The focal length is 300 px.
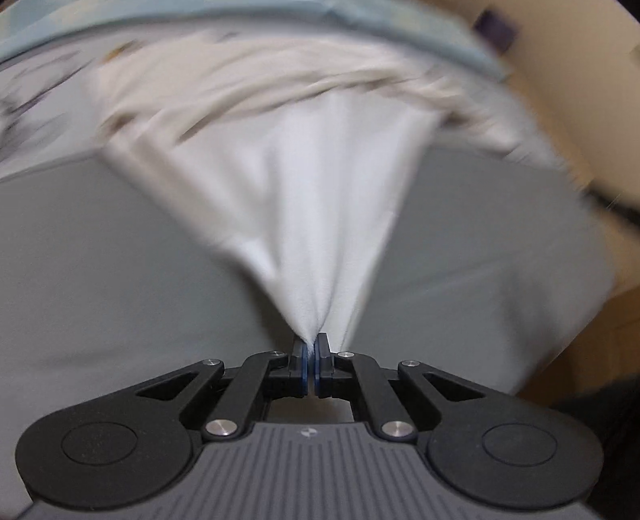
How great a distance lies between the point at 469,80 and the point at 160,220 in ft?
2.216

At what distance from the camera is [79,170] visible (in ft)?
0.704

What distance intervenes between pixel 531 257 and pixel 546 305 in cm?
7.3

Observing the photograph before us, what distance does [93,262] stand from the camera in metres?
0.193

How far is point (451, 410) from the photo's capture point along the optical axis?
0.063 m

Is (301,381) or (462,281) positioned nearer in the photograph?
(301,381)

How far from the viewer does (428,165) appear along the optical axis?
34.7 cm

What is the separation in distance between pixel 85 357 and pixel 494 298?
1.285 feet

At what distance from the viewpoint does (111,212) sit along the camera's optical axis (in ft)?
0.699

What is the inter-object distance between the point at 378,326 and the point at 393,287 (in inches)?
1.56

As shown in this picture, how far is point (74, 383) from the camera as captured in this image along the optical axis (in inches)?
5.96

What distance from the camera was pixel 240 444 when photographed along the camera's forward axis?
54 mm

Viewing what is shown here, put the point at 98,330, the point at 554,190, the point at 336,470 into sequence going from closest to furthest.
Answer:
the point at 336,470
the point at 98,330
the point at 554,190

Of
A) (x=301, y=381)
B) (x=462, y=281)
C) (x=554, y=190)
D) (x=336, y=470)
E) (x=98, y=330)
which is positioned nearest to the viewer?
(x=336, y=470)

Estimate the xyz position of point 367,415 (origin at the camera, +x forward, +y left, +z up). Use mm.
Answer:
(68, -12, -39)

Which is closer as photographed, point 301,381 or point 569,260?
point 301,381

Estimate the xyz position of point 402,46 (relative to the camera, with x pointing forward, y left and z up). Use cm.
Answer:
(49.6, -17.4, 44.6)

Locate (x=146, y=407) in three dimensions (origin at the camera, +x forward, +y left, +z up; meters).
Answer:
(0.060, 0.044, -0.037)

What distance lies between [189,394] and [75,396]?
0.173 metres

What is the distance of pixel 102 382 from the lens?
0.161 meters

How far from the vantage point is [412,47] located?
0.511m

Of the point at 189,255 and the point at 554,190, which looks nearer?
the point at 189,255

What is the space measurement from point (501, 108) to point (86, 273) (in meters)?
0.781
